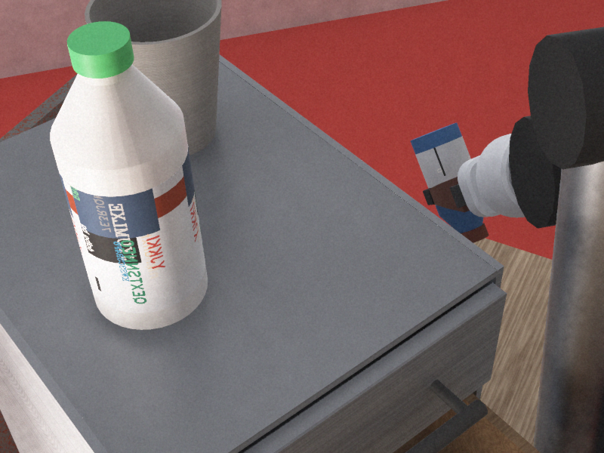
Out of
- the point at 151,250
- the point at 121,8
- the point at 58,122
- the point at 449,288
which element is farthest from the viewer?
the point at 121,8

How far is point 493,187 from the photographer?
0.77m

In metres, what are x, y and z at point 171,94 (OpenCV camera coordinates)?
(-0.086, -0.087, 0.603)

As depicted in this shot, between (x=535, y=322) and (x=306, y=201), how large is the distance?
0.65 meters

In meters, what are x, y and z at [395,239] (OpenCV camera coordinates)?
(0.060, 0.008, 0.584)

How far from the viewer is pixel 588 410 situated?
2.236 feet

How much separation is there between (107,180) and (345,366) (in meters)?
0.17

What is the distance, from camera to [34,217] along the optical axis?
609mm

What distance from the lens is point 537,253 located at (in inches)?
93.20

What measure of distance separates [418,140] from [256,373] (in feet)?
1.56

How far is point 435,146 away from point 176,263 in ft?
1.55

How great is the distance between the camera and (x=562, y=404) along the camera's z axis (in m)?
0.69

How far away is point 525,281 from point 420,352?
0.73 metres

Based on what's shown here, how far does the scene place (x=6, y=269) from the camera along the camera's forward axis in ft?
1.89

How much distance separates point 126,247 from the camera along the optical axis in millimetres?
489

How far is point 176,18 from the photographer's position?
2.125 ft

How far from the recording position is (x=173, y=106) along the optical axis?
0.48 meters

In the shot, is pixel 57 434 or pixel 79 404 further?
pixel 57 434

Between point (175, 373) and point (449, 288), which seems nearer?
point (175, 373)

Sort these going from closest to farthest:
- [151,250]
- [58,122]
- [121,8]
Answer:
[58,122]
[151,250]
[121,8]

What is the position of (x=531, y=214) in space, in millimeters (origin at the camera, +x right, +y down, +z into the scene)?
(172, -9, 689)

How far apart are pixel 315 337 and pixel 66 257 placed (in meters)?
0.17

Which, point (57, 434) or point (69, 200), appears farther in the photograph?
point (57, 434)
